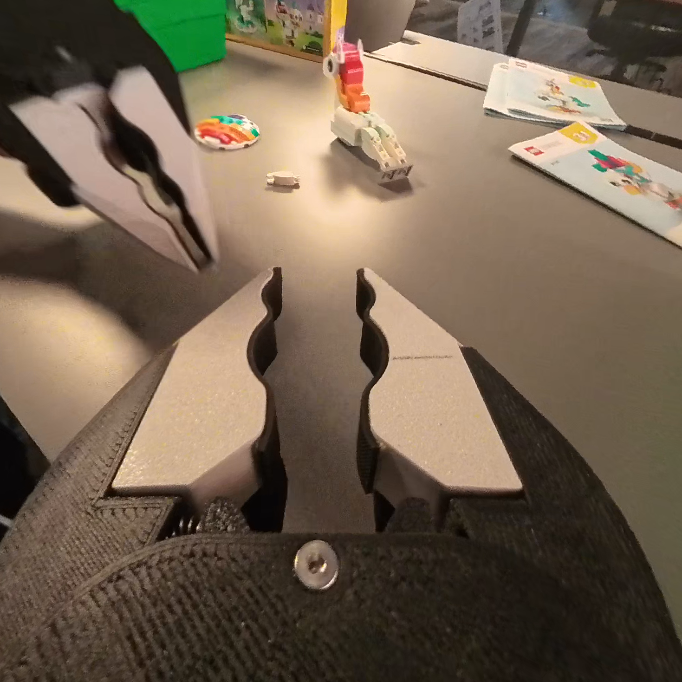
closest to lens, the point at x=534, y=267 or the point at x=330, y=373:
The point at x=330, y=373.
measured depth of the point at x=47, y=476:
2.6in.
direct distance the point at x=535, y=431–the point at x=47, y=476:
3.6in.
